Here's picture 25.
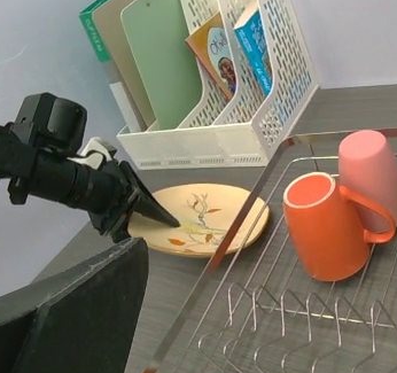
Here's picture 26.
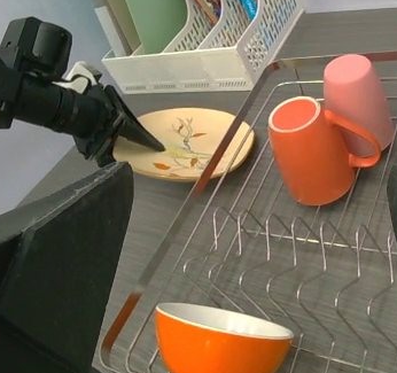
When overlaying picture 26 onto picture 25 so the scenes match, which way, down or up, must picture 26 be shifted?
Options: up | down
down

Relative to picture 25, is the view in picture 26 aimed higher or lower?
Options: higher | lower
lower

